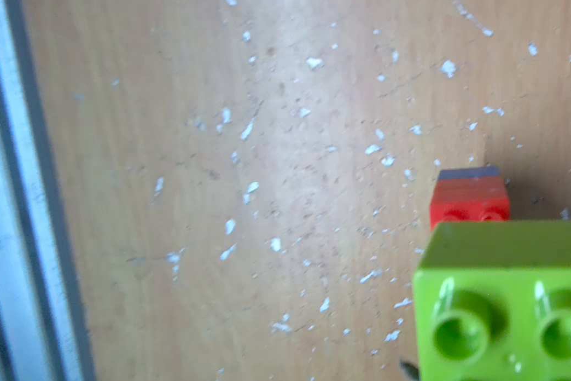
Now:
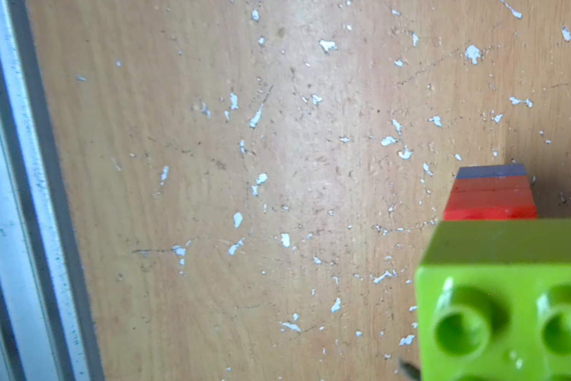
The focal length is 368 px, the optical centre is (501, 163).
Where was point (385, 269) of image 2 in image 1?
[371, 269]
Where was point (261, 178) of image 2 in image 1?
[252, 186]
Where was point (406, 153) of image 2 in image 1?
[388, 160]
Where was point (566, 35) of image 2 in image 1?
[533, 50]
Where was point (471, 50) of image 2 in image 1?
[447, 65]
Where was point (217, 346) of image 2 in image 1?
[210, 349]
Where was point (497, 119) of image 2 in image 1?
[472, 127]
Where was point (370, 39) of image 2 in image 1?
[353, 56]
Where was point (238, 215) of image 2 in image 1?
[230, 222]
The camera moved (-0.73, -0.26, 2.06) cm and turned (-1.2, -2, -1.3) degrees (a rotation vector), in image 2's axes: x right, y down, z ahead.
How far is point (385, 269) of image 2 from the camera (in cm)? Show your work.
Same point in image 1: (371, 269)
Lens distortion: small, but non-square pixels can throw off triangulation
Estimated depth ≈ 23.0 cm
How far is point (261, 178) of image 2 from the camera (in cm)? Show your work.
Same point in image 1: (252, 186)
Lens distortion: small
Without the rotation = (252, 186) rotated by (1.2, 2, 1.3) degrees = (270, 172)
Parallax in x = 270 − 261 = 9 px, too small to triangulate
Estimated depth ≈ 21.6 cm
